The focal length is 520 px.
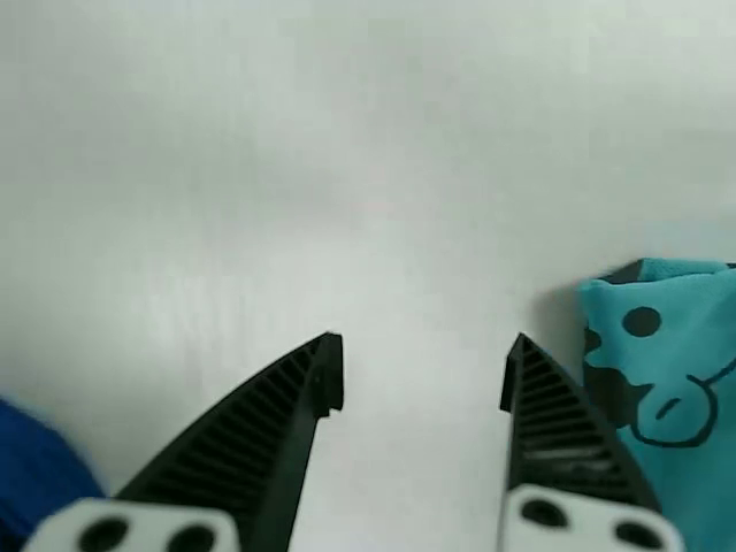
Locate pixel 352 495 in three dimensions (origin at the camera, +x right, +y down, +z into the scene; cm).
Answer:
(-0.6, 8.7, 20.6)

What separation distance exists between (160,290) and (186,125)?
59 mm

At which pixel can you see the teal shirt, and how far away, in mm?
(668,367), 174 mm

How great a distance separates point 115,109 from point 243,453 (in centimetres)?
13.6

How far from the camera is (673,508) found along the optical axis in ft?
0.60

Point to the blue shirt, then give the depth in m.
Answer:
[35, 472], 0.189 m

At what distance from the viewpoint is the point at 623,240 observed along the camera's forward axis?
18.3 cm

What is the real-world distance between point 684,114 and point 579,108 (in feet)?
0.12

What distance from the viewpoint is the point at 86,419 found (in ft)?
0.66

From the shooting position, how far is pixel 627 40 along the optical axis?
0.17 metres

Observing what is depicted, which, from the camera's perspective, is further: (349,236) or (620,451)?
(349,236)

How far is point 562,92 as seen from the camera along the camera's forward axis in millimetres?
172

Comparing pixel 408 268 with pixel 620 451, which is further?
pixel 408 268

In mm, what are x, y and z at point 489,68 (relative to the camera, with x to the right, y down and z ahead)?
(40, -68, 171)

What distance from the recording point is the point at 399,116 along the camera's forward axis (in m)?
0.17

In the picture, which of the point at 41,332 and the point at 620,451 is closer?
the point at 620,451

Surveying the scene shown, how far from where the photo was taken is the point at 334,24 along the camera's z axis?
0.17m

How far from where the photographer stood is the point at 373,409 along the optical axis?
0.651ft

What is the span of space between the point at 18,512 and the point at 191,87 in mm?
157
